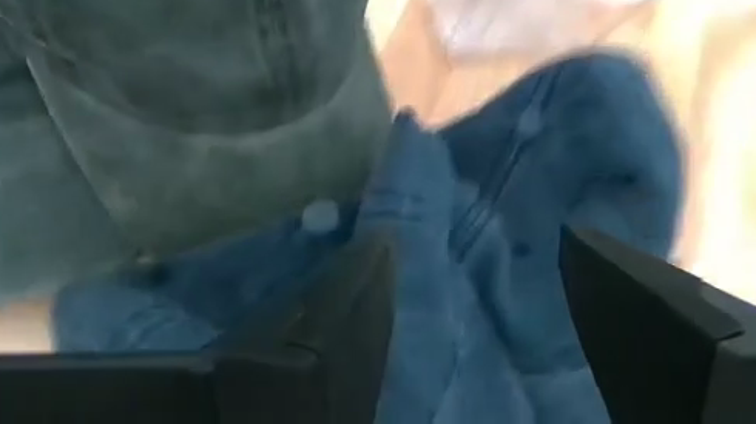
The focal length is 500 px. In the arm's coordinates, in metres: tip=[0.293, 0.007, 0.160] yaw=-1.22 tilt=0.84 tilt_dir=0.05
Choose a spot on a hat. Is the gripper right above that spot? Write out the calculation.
Hat: pixel (159, 107)
Spot straight below the gripper: (349, 322)
Offset right in the picture ≈ -0.092 m
Offset up in the picture ≈ 0.072 m
Picture right, in the arm's axes = (cos(yaw), sin(yaw)) = (cos(-1.22), sin(-1.22)) = (0.344, -0.939)
Picture up, in the arm's axes = (-sin(yaw), cos(yaw)) = (0.939, 0.344)
Move = offset right · picture right + offset up · picture up = -0.092 · (0.344, -0.939) + 0.072 · (0.939, 0.344) = (0.036, 0.111) m
Goal = tip + move = (0.293, 0.007) + (0.036, 0.111) = (0.329, 0.118) m
Distance to move = √(0.036² + 0.111²) = 0.117 m
Lined up (within 0.02 m)? 0.117 ≥ 0.02, so no
